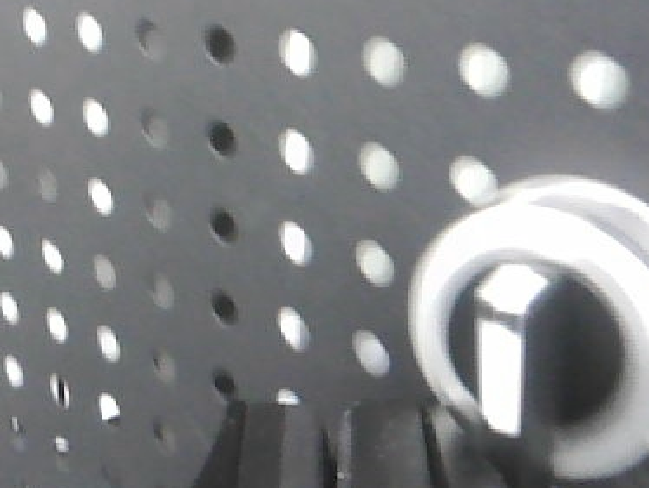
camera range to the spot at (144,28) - 6 in.
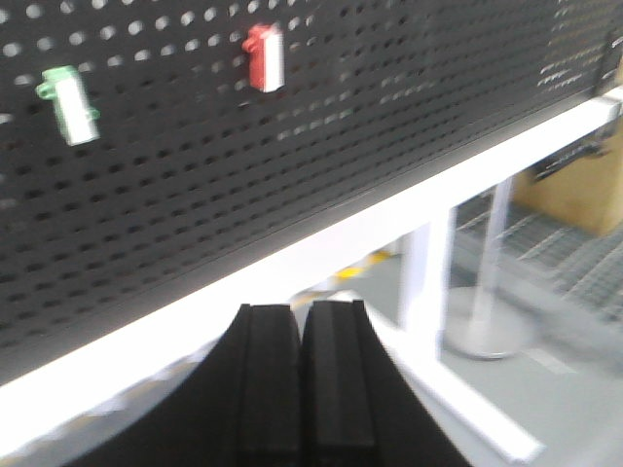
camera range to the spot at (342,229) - 18 in.
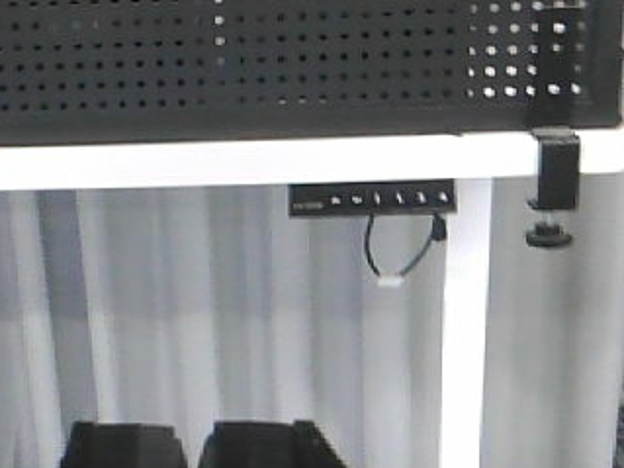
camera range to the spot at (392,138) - 31 in.
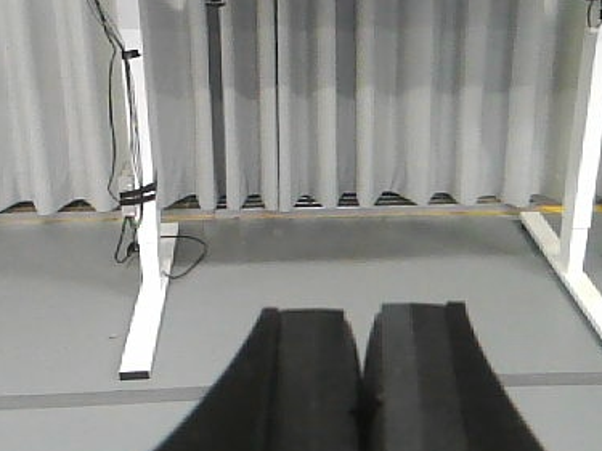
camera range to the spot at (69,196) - 93 in.
